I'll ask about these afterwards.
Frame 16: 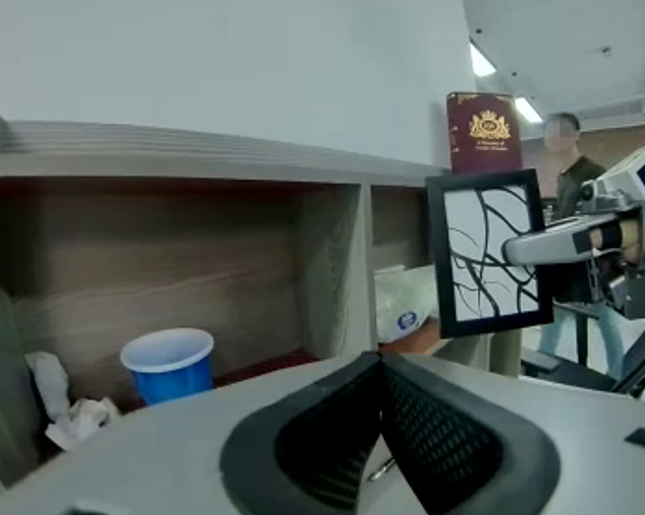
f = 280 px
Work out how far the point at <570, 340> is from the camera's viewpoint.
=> About 1.878 metres.
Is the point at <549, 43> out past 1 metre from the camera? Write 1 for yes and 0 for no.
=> 1
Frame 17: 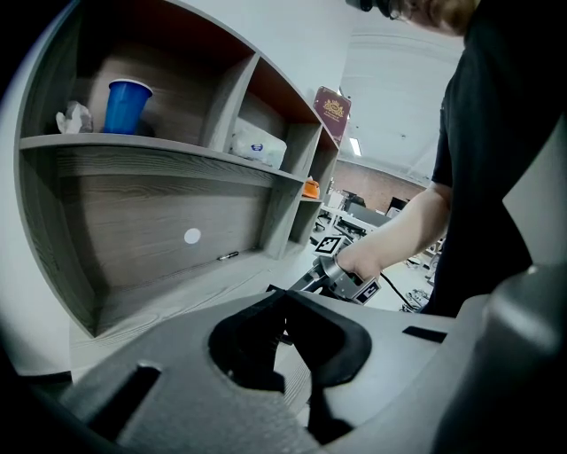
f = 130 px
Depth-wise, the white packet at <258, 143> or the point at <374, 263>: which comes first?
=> Looks like the point at <374, 263>.
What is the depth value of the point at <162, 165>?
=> The point at <162, 165> sits about 0.209 metres away.
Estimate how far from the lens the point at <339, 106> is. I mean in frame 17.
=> About 0.454 metres from the camera.
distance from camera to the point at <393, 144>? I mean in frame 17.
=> Its depth is about 2.609 metres.
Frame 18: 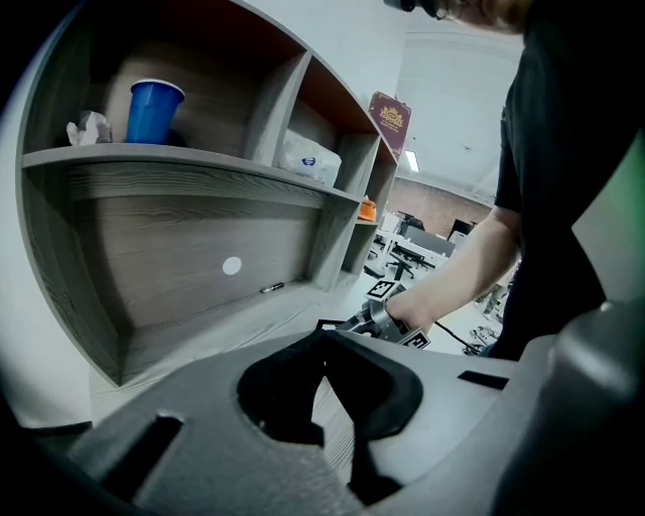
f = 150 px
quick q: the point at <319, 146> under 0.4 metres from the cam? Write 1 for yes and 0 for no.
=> 1
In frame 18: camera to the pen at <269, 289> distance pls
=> 0.477 metres from the camera.
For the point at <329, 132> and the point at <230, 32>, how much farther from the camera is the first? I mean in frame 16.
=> About 0.103 metres further away.
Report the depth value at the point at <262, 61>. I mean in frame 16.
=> Close to 0.306 metres.
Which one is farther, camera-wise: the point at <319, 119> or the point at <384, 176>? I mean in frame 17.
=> the point at <384, 176>
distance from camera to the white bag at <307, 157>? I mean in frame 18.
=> The camera is 0.266 metres from the white bag at <307, 157>.
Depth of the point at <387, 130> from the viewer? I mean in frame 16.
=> Depth: 0.454 metres.
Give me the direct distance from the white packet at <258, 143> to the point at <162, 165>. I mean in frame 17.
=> It's about 0.216 metres.
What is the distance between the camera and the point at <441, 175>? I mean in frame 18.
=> Somewhere near 3.524 metres.
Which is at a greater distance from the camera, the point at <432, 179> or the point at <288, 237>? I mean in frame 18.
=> The more distant is the point at <432, 179>.
